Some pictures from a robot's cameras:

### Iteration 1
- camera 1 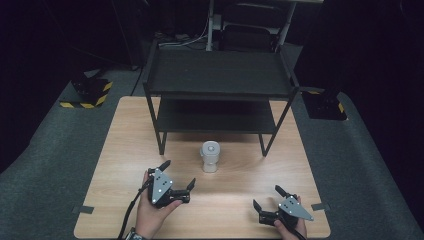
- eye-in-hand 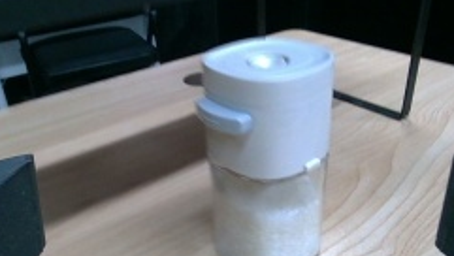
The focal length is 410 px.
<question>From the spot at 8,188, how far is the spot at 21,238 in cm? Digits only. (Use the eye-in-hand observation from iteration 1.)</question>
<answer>1</answer>

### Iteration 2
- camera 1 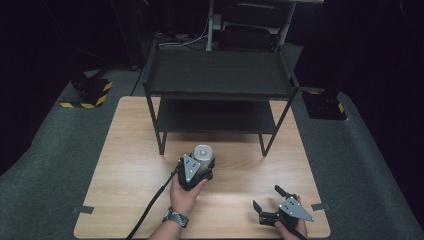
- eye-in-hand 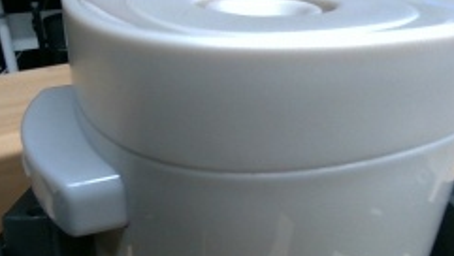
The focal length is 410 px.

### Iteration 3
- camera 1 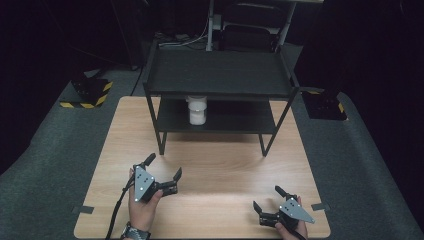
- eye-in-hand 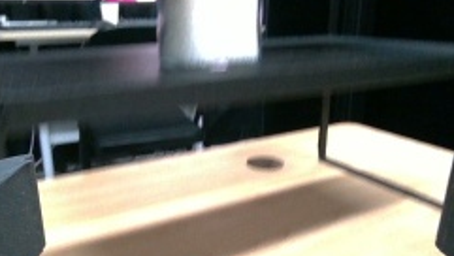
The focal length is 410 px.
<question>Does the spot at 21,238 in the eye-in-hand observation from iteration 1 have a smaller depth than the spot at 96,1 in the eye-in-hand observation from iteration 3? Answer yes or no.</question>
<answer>Yes.</answer>
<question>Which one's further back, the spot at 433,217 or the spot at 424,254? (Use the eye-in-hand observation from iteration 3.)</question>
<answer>spot at 433,217</answer>
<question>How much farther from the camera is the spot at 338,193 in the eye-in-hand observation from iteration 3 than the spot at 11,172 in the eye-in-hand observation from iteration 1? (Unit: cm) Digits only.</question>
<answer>38</answer>
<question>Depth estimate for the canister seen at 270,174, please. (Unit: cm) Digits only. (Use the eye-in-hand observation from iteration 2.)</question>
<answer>5</answer>
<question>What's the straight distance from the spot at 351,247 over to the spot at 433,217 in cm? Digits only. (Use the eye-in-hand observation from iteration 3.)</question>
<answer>11</answer>
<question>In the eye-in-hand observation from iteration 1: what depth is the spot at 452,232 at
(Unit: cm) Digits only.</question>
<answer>9</answer>
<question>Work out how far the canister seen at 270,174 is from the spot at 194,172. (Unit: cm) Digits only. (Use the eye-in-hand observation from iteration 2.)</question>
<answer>1</answer>
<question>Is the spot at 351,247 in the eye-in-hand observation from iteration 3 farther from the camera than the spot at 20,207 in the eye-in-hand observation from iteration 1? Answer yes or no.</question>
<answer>Yes.</answer>
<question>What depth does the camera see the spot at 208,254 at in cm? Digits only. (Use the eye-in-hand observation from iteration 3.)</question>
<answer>34</answer>
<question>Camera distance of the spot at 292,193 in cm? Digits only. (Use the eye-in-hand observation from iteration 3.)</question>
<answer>46</answer>
